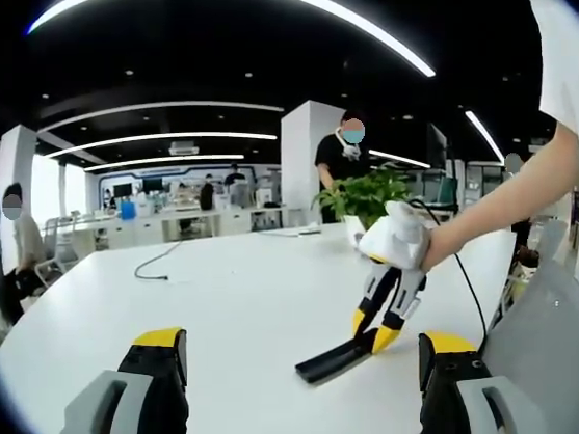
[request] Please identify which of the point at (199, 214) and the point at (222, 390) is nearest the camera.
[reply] The point at (222, 390)
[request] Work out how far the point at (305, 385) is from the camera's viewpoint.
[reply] 21.1 cm
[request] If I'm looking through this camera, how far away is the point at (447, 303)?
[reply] 34.8 cm
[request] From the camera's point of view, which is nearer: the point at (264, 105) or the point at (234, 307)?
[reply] The point at (234, 307)
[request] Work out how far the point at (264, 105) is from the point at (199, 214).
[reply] 216.9 cm
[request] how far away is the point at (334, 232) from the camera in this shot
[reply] 119.5 cm
